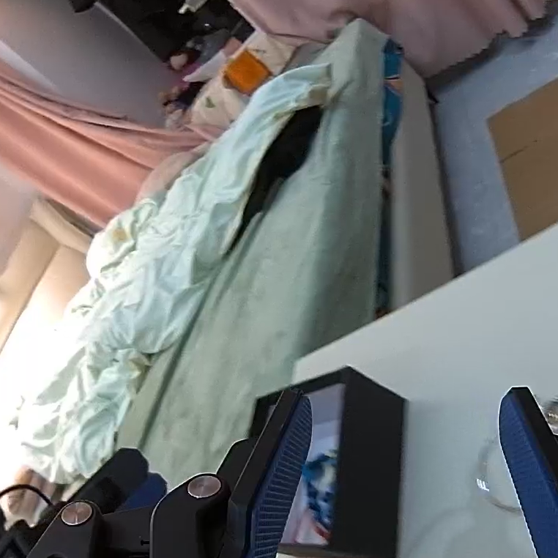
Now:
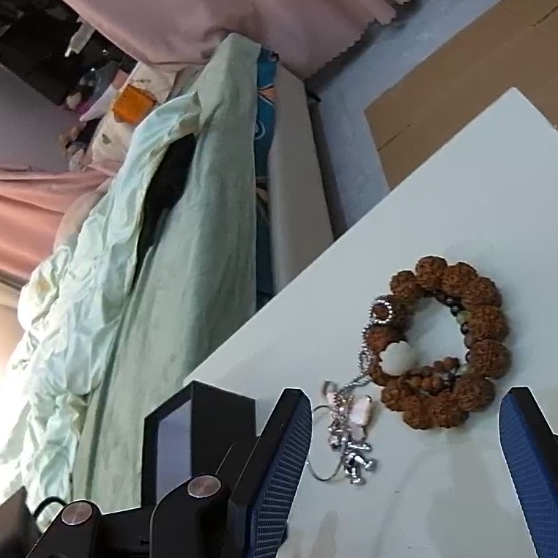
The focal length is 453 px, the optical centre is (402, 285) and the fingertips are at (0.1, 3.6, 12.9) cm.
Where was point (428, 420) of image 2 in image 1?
out of view
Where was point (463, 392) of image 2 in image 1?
out of view
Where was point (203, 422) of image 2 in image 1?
[355, 417]
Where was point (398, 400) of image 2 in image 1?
out of view
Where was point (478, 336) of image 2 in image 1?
out of view
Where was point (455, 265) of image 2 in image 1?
out of view
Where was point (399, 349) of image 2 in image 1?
out of view
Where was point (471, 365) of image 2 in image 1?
out of view
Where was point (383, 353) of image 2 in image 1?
out of view
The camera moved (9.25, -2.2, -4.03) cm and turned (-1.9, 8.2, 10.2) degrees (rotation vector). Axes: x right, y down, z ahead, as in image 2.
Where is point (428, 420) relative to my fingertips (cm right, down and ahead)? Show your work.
In image 1: out of view, so can't triangulate
Estimated depth ≈ 22.0 cm
Right of the camera ≈ 1.3 cm
Down from the camera ≈ 6.8 cm
From the fingertips = (right, down, depth) − fingertips = (1.3, 6.8, 22.0) − (0.1, 3.6, 12.9) = (1.2, 3.2, 9.1) cm
Is that point where the fingertips would close? no
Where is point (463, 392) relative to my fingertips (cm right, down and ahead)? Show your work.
In image 1: out of view, so can't triangulate
Estimated depth ≈ 20.4 cm
Right of the camera ≈ 2.9 cm
Down from the camera ≈ 5.0 cm
From the fingertips = (right, down, depth) − fingertips = (2.9, 5.0, 20.4) − (0.1, 3.6, 12.9) = (2.8, 1.4, 7.5) cm
Is that point where the fingertips would close? no
